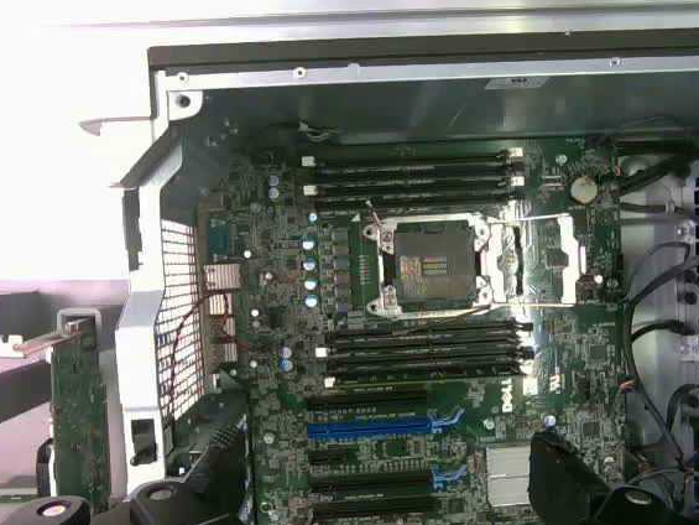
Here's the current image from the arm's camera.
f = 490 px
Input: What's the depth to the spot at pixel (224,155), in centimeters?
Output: Close to 30.0 cm.
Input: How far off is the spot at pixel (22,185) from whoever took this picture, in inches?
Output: The spot at pixel (22,185) sits about 15.0 in away.
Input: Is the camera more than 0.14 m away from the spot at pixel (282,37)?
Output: Yes
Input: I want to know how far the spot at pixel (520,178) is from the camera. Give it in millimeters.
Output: Somewhere near 342 mm.
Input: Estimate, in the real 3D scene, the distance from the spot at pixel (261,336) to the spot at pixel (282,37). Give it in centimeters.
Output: Just about 21.1 cm.
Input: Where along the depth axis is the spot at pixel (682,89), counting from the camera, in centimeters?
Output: That's 24.7 cm.
